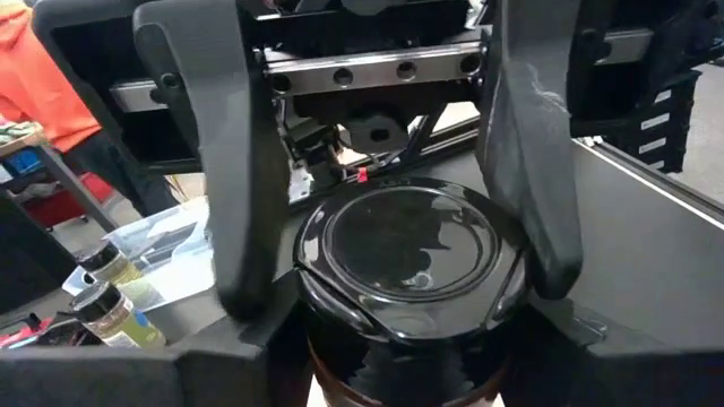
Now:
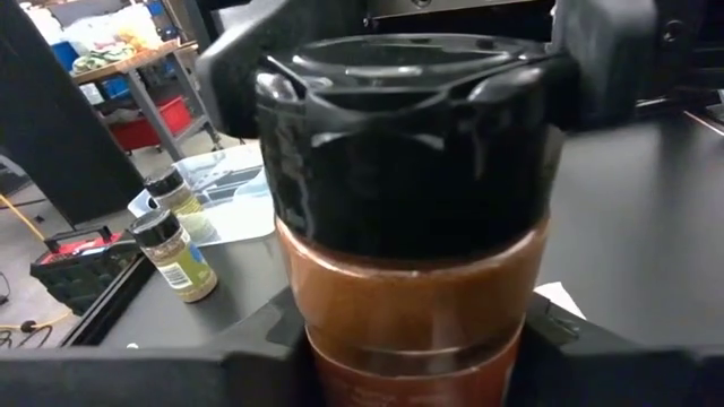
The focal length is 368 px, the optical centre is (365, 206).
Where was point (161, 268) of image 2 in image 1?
[106, 339]
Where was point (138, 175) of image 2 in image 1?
[67, 253]
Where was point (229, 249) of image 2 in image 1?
[174, 307]
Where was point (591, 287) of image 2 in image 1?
hidden
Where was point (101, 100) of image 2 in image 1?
[9, 177]
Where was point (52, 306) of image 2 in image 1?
out of view
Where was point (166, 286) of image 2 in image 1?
hidden
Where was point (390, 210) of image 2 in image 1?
moved
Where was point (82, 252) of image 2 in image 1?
[7, 347]
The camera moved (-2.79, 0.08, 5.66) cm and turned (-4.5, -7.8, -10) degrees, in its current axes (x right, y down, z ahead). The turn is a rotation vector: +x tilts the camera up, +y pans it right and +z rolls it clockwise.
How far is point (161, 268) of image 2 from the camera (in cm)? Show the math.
Match in image 1: (106, 339)
Lens distortion: small
With the camera's turn undone = (106, 339) rotated by (4.5, 7.8, 10) degrees = (164, 260)
Shift in y = 260 - 268 = -8 px, too small to triangulate
Estimated depth ~ 38.5 cm
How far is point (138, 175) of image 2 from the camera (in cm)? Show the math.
Match in image 1: (67, 253)
Lens distortion: small
With the camera's turn undone = (67, 253) rotated by (4.5, 7.8, 10) degrees = (142, 178)
Shift in x = 142 - 138 = 4 px, too small to triangulate
Estimated depth ~ 243.4 cm
